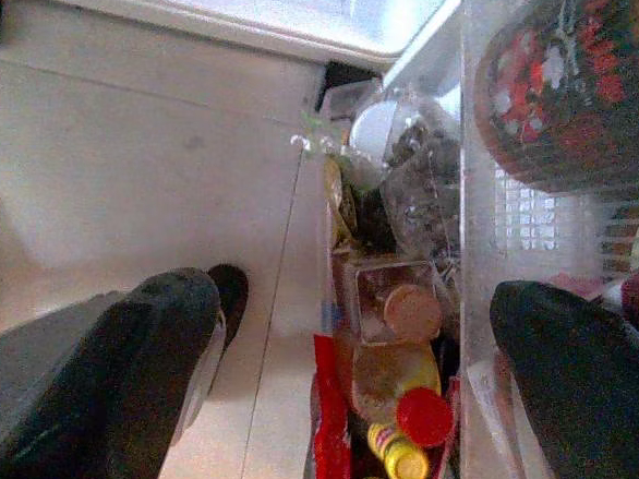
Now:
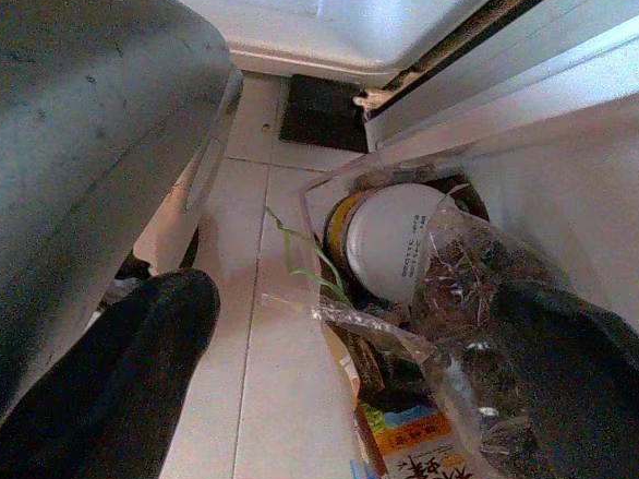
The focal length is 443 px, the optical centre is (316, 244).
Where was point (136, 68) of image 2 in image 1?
out of view
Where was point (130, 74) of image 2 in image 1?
out of view
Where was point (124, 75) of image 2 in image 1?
out of view
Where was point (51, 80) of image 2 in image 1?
out of view
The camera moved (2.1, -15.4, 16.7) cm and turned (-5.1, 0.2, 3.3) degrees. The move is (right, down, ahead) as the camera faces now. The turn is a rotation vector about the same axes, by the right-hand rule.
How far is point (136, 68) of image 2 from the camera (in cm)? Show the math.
Match in image 1: out of view, so can't triangulate
Depth ~ 10.3 cm
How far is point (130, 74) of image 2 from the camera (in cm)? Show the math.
Match in image 1: out of view, so can't triangulate
Depth ~ 10.0 cm
